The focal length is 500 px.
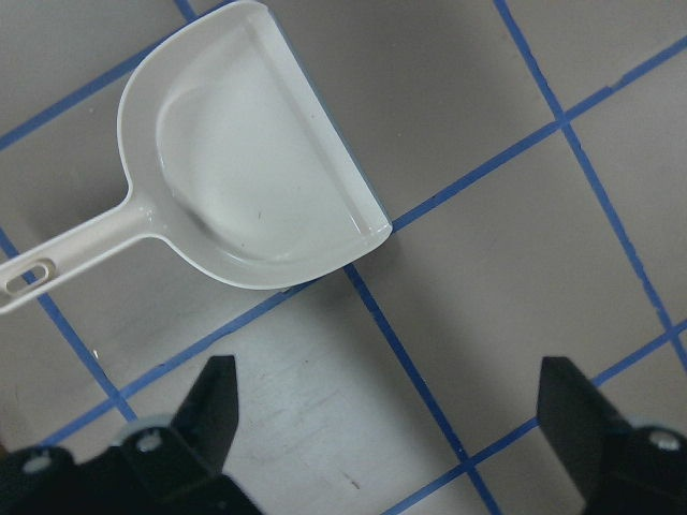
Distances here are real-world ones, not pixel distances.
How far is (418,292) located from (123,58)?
1.056 ft

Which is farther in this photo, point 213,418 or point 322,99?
point 322,99

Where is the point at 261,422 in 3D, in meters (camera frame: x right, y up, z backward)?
(-0.082, -0.152, -0.456)

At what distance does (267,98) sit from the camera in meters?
0.424

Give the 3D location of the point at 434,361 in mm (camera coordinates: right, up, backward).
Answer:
(76, -98, -465)

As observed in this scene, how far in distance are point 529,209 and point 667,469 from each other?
1.284 feet

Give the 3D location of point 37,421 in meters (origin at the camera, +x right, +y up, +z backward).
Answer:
(-0.276, -0.146, -0.438)

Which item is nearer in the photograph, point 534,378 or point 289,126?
point 289,126

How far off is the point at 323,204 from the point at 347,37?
145 millimetres

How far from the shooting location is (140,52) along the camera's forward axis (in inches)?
16.50

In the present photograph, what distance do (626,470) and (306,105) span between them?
0.385 metres

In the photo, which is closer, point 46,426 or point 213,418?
point 213,418

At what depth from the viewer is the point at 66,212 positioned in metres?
0.425

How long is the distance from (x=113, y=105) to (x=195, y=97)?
0.238 ft

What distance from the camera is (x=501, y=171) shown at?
0.454m

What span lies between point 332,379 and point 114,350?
0.193 meters

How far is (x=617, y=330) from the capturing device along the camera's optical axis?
1.565 feet

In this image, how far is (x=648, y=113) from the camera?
0.462m

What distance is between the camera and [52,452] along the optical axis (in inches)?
3.71

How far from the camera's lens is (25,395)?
1.428ft

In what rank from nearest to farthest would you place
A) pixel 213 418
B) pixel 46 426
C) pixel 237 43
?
1. pixel 213 418
2. pixel 237 43
3. pixel 46 426

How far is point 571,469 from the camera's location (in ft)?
0.397

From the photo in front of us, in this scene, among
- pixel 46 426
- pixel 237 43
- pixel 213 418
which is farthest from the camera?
pixel 46 426
